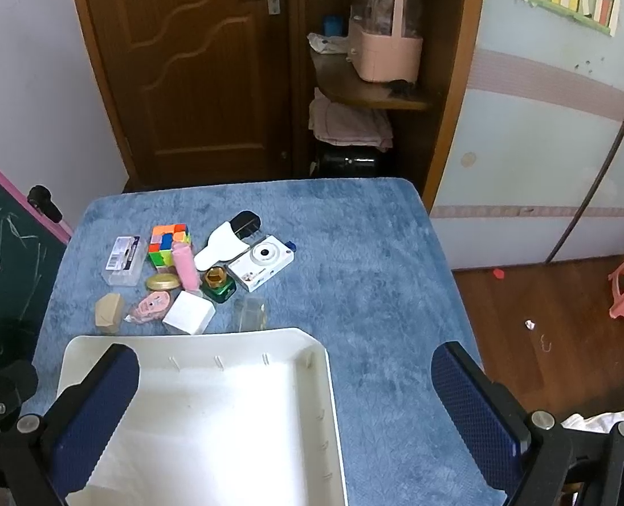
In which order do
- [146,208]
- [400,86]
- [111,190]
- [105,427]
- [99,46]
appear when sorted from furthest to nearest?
[111,190]
[99,46]
[400,86]
[146,208]
[105,427]

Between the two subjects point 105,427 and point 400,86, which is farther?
point 400,86

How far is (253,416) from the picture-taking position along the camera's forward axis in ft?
1.272

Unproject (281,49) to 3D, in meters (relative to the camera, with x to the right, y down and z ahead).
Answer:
(-0.108, -0.792, 1.202)

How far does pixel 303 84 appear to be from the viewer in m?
1.315

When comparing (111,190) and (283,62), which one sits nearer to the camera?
(283,62)

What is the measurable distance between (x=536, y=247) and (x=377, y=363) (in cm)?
124.1

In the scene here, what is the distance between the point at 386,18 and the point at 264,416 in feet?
3.029

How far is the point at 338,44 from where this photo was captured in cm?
103.9

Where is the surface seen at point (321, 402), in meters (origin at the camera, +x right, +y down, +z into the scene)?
(0.013, 0.175, 0.387)

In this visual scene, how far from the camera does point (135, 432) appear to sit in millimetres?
360

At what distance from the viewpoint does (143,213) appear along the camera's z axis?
605 mm

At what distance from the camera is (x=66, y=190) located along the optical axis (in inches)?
42.04

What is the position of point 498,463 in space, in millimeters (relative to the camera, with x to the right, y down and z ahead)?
(49, 54, 69)

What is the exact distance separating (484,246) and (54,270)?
1.396m

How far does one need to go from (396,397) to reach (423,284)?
0.181 m

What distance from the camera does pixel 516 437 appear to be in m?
0.066

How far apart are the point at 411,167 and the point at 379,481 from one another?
912mm

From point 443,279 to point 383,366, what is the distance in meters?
0.174

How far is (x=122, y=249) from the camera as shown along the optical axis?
0.508 m

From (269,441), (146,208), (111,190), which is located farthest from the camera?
(111,190)

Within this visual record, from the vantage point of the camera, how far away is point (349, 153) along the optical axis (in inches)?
46.45

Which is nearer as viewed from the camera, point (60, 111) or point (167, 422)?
point (167, 422)
